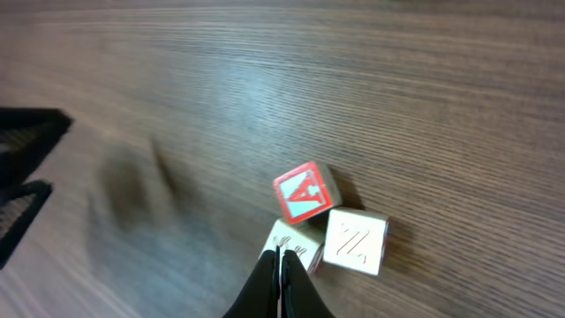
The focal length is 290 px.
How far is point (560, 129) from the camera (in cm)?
14.8
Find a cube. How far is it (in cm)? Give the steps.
Location: (356, 234)
Edge pixels: (326, 236), (384, 245)
Span in pixels = √((384 - 326)² + (245 - 236)²) = 59 px
Real span ≈ 3.1 cm
Depth = focal length · real span / span in pixels = 290 · 3.1 / 59 = 15.2 cm
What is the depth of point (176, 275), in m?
0.241
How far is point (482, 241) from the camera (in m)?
0.156
